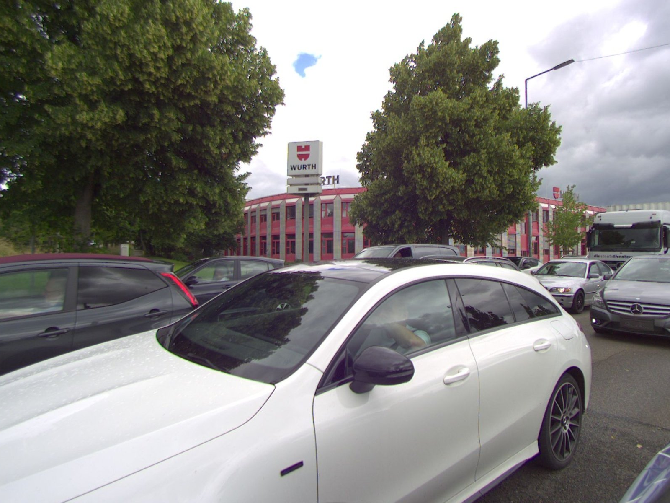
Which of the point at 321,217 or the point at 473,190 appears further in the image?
the point at 321,217

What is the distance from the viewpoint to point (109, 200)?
38.5 ft

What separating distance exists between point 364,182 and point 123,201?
10884mm

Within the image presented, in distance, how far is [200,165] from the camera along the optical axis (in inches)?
434

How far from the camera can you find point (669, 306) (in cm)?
689

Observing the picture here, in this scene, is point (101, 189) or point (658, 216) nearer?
point (101, 189)

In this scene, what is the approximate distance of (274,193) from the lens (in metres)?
44.2

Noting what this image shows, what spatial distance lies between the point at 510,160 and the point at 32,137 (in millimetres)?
15192

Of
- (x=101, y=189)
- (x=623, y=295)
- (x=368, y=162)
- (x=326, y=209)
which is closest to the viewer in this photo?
(x=623, y=295)

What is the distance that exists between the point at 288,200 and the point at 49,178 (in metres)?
31.4

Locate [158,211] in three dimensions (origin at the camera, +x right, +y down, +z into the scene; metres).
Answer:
(-4.94, -1.09, 11.70)

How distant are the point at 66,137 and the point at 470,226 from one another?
16.0 meters

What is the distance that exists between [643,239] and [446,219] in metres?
7.93

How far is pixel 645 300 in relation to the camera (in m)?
7.05

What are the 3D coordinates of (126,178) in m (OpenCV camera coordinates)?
(-5.12, -1.71, 10.20)

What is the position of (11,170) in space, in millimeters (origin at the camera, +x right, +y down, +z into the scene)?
(-8793, -2111, 11319)

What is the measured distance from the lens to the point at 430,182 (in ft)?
50.5

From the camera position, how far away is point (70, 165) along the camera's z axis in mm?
10692

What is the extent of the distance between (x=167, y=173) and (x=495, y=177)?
12.0 metres

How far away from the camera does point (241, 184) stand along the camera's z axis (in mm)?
11968

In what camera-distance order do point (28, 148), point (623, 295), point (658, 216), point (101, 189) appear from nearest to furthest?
point (623, 295), point (28, 148), point (101, 189), point (658, 216)

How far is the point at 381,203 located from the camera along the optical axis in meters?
18.6

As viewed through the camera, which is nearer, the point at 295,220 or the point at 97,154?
the point at 97,154
